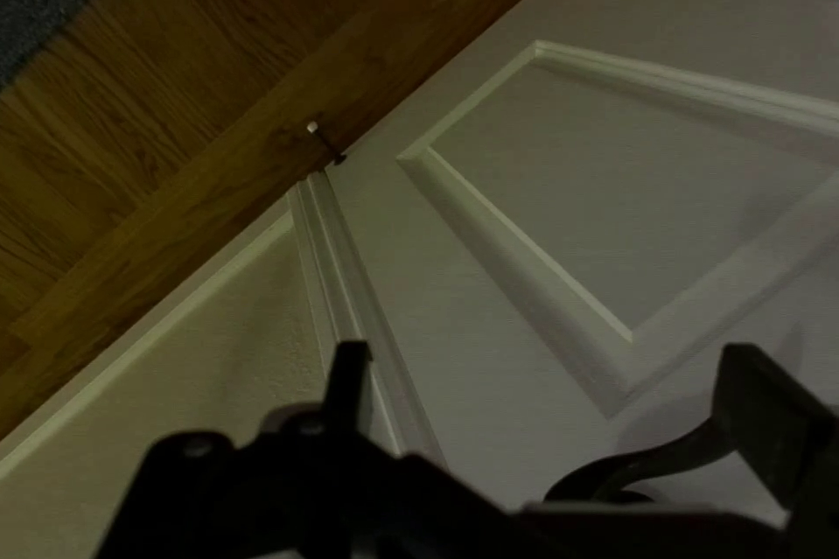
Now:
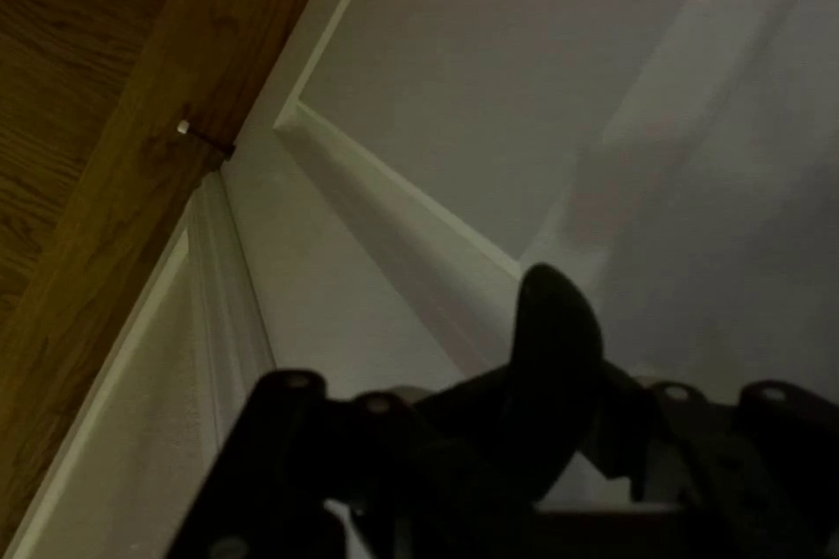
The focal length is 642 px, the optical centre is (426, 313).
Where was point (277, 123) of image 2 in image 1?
[401, 156]
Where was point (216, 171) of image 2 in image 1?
[321, 171]
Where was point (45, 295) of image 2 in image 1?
[144, 224]
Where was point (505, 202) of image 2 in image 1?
[623, 290]
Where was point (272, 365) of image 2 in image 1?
[395, 343]
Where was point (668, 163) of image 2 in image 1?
[739, 303]
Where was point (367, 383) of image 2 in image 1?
[492, 374]
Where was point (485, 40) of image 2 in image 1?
[623, 179]
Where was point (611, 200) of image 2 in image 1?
[698, 312]
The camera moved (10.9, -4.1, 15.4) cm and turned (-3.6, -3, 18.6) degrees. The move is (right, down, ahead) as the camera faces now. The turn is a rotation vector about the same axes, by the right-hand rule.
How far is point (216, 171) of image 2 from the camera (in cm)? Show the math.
Match in image 1: (321, 171)
Lens distortion: small
Without the rotation = (321, 171) rotated by (3.6, 3, -18.6) degrees = (307, 166)
Shift in x = 307 - 216 = 91 px
Pixels from centre = 307 - 426 = -119 px
Depth = (focal length · move right - pixels from centre · move ahead) / shift = (642 · 10.9 - (-119) · 15.4) / 91 = (6997.8 - (-1832.6)) / 91 = 8830.4 / 91 = 97.0 cm
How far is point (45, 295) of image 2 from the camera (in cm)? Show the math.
Match in image 1: (144, 224)
Lens distortion: small
Without the rotation = (144, 224) rotated by (3.6, 3, -18.6) degrees = (161, 274)
Shift in x = 161 - 45 = 116 px
Pixels from centre = 161 - 426 = -265 px
Depth = (focal length · move right - pixels from centre · move ahead) / shift = (642 · 10.9 - (-265) · 15.4) / 116 = (6997.8 - (-4081)) / 116 = 11078.8 / 116 = 95.5 cm
